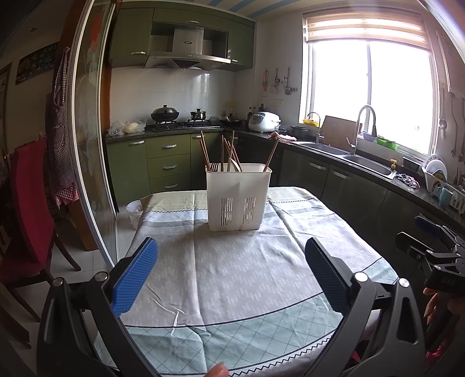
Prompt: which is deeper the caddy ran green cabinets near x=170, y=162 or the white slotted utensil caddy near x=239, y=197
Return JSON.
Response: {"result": "caddy ran green cabinets"}

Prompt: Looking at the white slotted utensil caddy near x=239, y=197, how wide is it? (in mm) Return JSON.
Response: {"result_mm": 136}

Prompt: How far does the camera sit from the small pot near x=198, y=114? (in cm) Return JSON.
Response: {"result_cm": 193.8}

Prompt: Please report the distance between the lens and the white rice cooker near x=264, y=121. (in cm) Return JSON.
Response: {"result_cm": 163.8}

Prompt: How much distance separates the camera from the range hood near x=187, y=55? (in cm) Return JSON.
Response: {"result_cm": 144.3}

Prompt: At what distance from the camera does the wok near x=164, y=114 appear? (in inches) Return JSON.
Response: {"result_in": 64.9}

